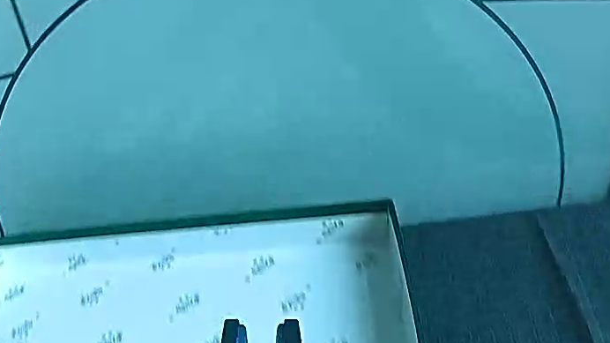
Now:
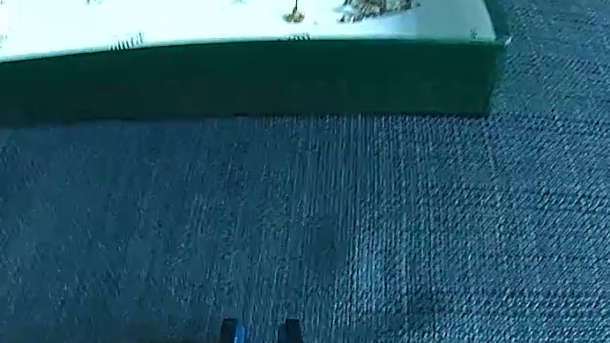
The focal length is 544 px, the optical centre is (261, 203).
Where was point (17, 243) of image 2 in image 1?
out of view
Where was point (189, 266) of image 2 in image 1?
out of view
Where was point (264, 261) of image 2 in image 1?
out of view
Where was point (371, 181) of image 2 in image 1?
out of view
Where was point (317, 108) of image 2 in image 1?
out of view
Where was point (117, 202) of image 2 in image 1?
out of view
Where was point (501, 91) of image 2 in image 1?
out of view
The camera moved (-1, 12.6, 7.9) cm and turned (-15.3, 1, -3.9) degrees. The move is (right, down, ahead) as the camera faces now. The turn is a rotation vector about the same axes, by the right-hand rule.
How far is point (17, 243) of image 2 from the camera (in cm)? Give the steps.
In image 1: out of view, so can't triangulate
Estimated depth ≈ 17.1 cm
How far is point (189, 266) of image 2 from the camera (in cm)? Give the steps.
In image 1: out of view, so can't triangulate
Estimated depth ≈ 16.0 cm
